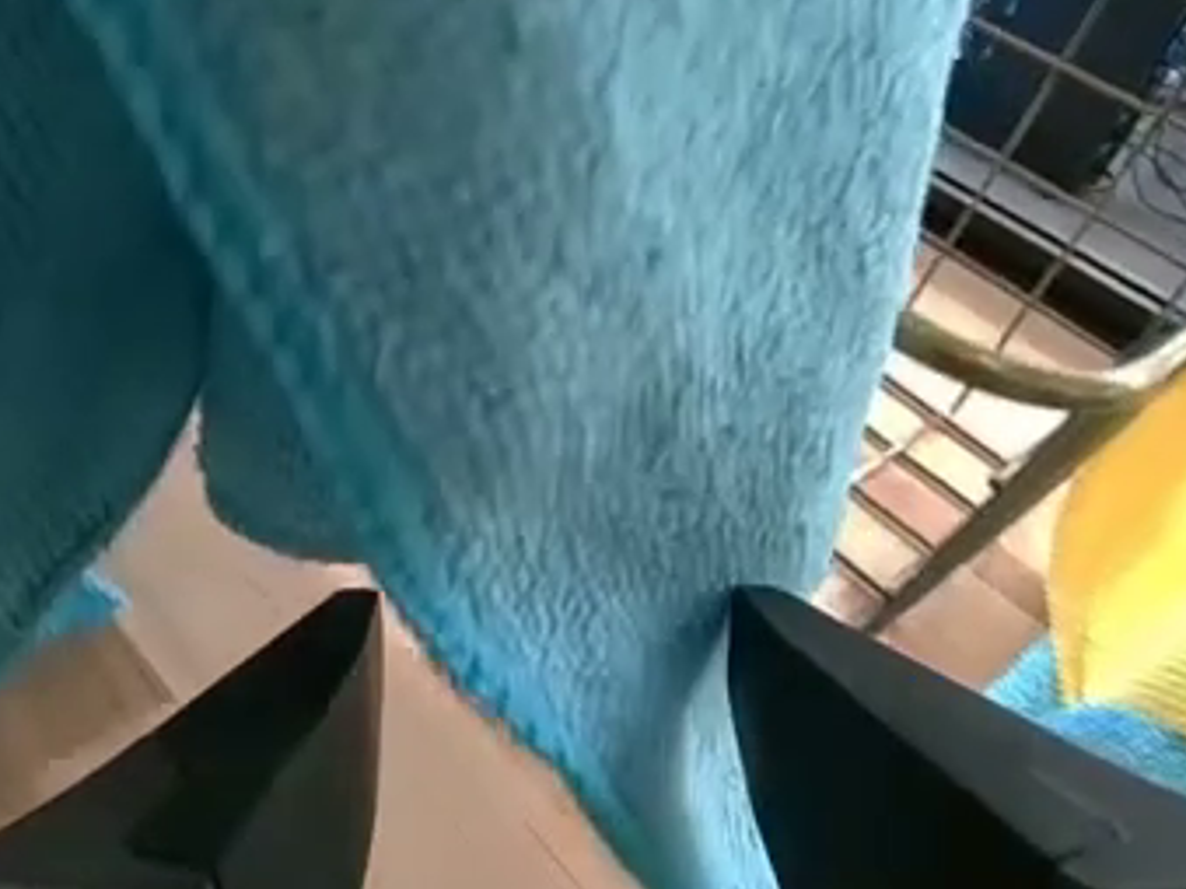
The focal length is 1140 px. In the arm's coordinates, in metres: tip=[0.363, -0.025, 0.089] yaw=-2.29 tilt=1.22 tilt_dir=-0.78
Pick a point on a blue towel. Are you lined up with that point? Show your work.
Blue towel: at (358, 124)
Where the gripper would land if lowered straight down: (565, 633)
Gap right in the image ≈ -0.024 m
Gap up in the image ≈ -0.005 m, after correcting for the viewing angle (in raw pixels, the point is above the landing spot)
Image right, in the arm's axes = (cos(yaw), sin(yaw)) = (cos(-2.29), sin(-2.29)) = (-0.659, -0.752)
Image up, in the arm's axes = (-sin(yaw), cos(yaw)) = (0.752, -0.659)
Move = gap right * image right + gap up * image up = -0.024 * (-0.659, -0.752) + (-0.005) * (0.752, -0.659) = (0.012, 0.021) m
New position = tip + move = (0.363, -0.025) + (0.012, 0.021) = (0.375, -0.004) m
Length of the move = sqrt(0.012^2 + 0.021^2) = 0.024 m
Lined up (within 0.02 m)? 0.024 >= 0.02, so no
